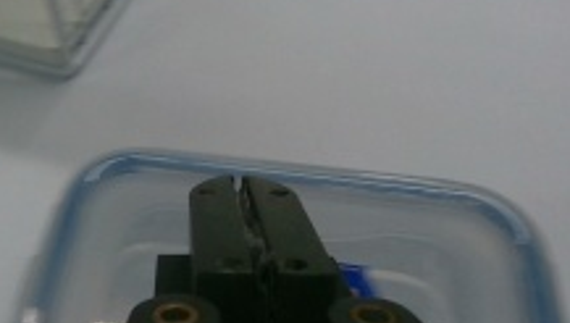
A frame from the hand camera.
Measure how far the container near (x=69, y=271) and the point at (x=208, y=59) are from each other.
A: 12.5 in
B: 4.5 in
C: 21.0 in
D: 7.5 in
B
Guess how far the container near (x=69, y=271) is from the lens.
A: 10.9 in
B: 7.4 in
B
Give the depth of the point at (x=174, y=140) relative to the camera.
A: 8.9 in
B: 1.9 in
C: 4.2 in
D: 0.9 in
A
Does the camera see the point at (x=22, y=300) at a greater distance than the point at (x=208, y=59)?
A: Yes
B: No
B
